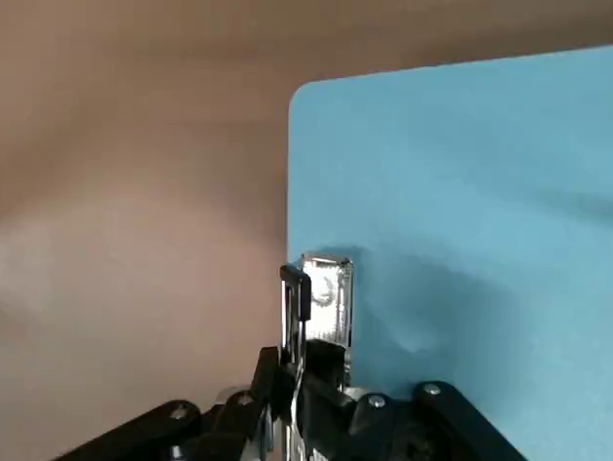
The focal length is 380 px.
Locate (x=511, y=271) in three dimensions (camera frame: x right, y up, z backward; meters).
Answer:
(0.062, -0.012, -0.113)

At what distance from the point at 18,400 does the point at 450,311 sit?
38.8cm

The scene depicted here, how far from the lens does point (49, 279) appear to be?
285 millimetres

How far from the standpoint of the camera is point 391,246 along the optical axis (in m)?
0.124

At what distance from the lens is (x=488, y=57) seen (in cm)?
14.7

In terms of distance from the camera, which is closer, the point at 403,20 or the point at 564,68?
the point at 564,68

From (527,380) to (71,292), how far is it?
0.959 ft

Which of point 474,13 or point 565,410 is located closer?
point 565,410

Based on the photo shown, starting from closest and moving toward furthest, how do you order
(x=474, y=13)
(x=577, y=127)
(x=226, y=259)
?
(x=577, y=127), (x=474, y=13), (x=226, y=259)

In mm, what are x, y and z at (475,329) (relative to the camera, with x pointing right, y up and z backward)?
(53, -31, -117)

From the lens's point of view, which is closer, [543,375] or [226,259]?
[543,375]

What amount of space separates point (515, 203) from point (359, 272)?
5.2 centimetres

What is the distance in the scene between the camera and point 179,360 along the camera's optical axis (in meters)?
0.243

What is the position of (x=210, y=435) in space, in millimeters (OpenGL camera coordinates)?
(-22, -47, -85)

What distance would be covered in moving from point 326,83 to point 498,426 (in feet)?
0.407

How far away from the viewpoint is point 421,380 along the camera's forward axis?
122 mm

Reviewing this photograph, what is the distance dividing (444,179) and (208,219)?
139mm

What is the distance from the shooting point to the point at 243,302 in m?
0.215

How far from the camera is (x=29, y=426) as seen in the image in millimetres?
332

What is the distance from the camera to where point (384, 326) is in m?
0.125

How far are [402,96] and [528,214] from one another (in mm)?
53

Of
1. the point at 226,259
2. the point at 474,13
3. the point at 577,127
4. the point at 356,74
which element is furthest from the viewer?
the point at 226,259

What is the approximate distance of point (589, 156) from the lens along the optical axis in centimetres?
10.6
